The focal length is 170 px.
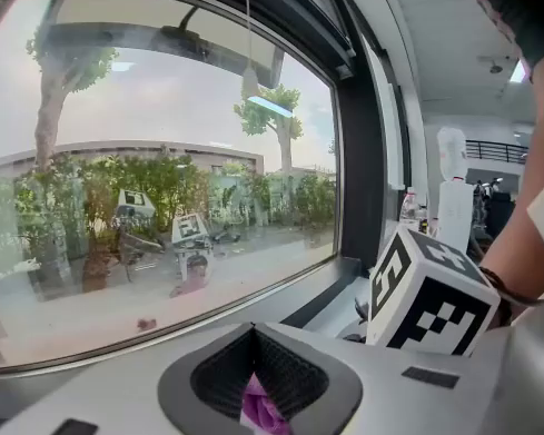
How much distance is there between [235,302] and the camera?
254 millimetres

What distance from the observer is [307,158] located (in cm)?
40.9

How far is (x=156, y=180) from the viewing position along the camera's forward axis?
0.187 m

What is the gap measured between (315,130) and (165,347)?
1.781 feet

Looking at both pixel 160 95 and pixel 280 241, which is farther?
pixel 280 241

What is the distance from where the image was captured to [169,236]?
19.8cm

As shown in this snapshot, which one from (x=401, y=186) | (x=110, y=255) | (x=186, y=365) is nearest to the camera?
(x=186, y=365)

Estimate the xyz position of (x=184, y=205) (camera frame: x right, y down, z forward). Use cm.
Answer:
(-12.0, -2.0, 21.4)

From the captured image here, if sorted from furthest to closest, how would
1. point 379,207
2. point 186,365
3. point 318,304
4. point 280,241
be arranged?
1. point 379,207
2. point 280,241
3. point 318,304
4. point 186,365

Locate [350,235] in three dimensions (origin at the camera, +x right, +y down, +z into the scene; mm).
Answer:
(240, 49, 492)

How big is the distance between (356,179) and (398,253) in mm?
437

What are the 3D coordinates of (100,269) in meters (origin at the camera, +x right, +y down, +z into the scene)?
(-0.202, 0.056, 0.133)

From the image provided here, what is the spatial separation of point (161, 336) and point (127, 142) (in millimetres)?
257

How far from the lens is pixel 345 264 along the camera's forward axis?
44.6 centimetres

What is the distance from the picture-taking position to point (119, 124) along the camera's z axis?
14.9 cm

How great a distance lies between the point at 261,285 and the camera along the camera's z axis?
0.305m

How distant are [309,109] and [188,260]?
45.7cm

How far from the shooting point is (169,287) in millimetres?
192

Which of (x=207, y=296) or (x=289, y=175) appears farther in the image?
(x=289, y=175)

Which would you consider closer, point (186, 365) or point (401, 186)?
point (186, 365)

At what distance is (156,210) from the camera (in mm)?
187

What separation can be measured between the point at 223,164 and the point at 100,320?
0.932 feet

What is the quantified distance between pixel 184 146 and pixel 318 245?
39.2 cm
